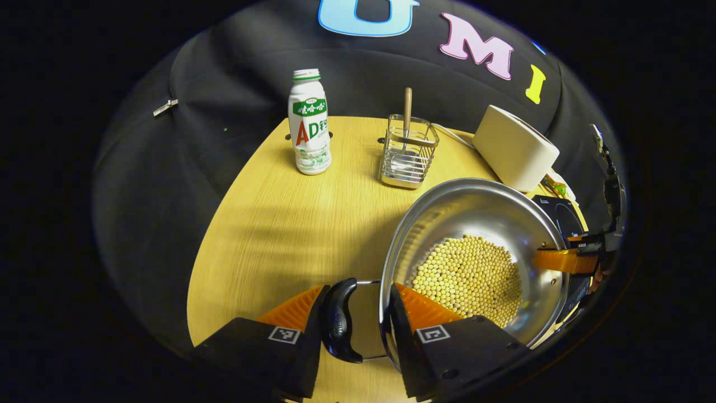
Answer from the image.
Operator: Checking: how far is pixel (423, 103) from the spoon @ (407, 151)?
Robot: 43.8 cm.
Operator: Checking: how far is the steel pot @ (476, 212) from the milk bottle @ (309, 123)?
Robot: 27.7 cm.
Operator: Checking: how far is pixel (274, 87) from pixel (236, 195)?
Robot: 43.1 cm.
